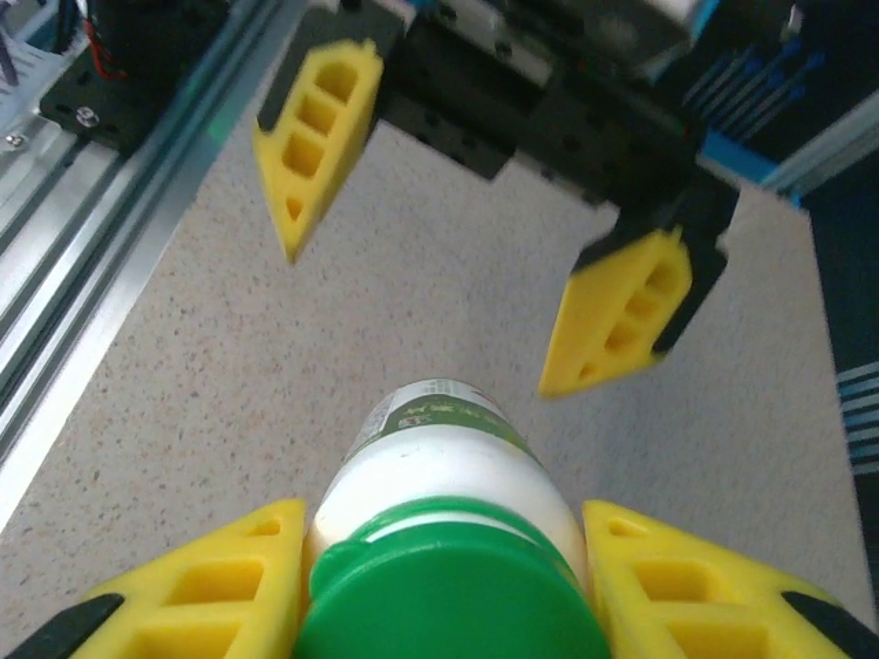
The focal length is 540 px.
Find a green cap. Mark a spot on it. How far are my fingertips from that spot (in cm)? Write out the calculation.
Where the fingertips would meet: pixel (449, 534), depth: about 9.3 cm
Green cap: pixel (444, 589), depth: about 6.5 cm
Forward = object depth - fingertip depth = 6.5 - 9.3 = -2.8 cm
Right of the fingertips: about -0.1 cm
Down from the fingertips: about -0.4 cm
Distance = sqrt(forward^2 + right^2 + down^2) = sqrt((-2.8)^2 + (-0.1)^2 + (-0.4)^2) = 2.8 cm
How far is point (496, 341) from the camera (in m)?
0.47
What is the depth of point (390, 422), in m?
0.11
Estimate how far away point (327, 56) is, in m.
0.15
